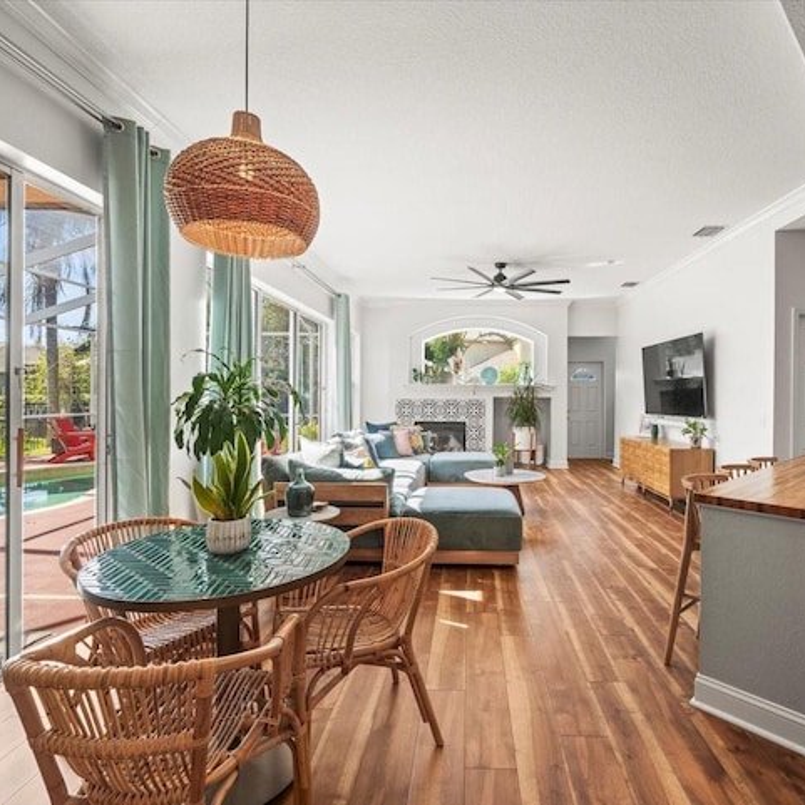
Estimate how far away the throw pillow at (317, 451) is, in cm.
460.9
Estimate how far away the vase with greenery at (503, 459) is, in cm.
517.6
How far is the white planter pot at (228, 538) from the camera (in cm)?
181.0
